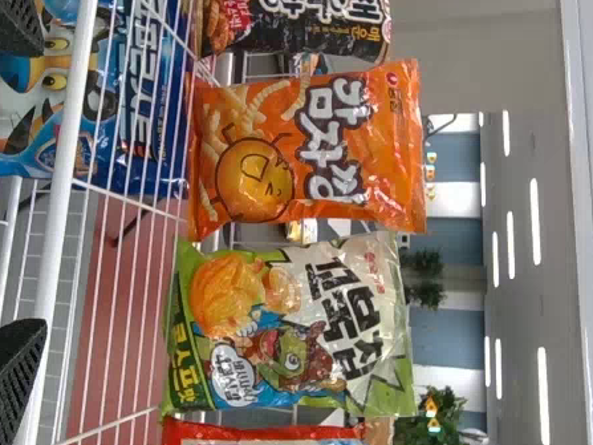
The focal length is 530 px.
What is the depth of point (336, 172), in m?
0.463
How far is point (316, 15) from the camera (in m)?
0.526
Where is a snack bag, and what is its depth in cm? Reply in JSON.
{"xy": [287, 149], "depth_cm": 47.1}
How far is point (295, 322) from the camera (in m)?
0.446
